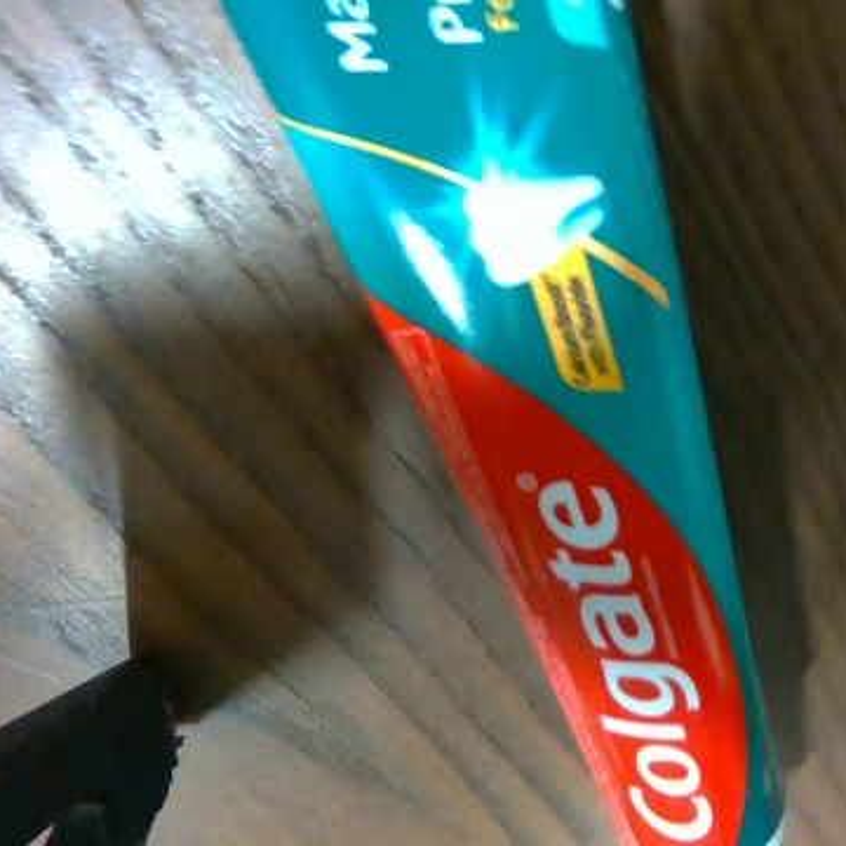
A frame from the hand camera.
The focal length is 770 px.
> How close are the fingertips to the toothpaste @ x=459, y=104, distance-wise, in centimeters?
Approximately 7.0 centimeters
